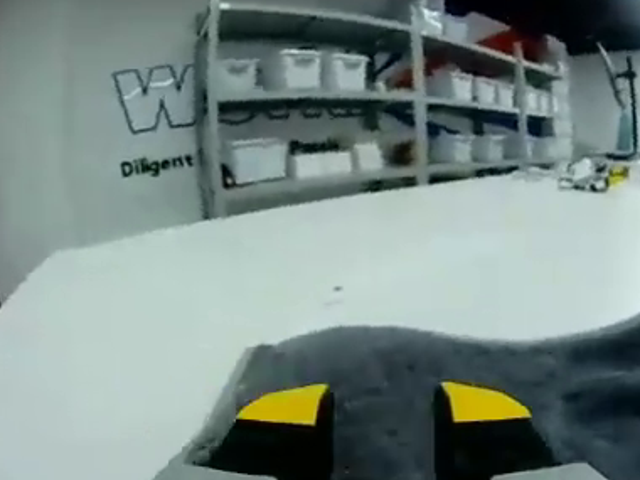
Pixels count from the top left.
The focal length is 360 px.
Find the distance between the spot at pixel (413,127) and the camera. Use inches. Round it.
The depth is 125 in.
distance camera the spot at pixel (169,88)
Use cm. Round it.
Looks like 217 cm.
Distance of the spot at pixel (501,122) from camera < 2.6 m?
No.
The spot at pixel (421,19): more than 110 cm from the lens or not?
Yes.
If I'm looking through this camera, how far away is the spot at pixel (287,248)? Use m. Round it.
0.57 m or so.
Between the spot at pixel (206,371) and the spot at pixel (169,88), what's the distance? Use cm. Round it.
I get 243 cm.
